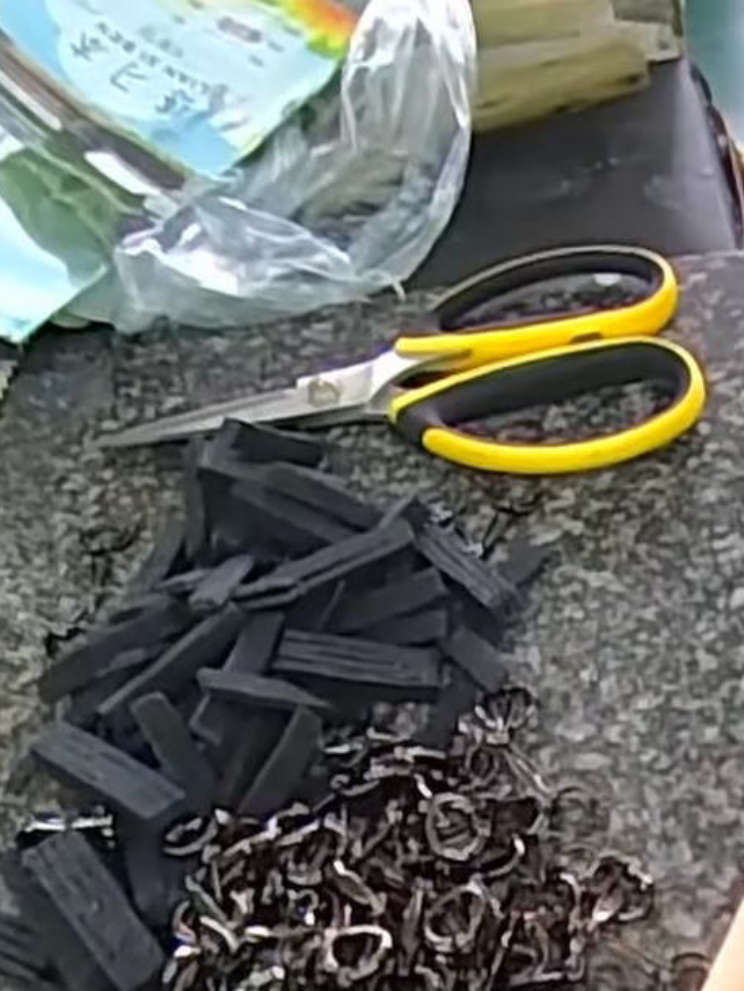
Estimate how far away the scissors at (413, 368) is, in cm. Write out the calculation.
Opposite edges: (99, 441), (681, 295)
True size parallel to the image plane ≈ 21.1 cm
Size in pixels = √((681 − 99)² + (441 − 295)²) = 600 px
Focal length ≈ 1270 px
Distance from the camera = focal length × true size ÷ size in pixels = 1270 × 21.1 ÷ 600 = 44.7 cm
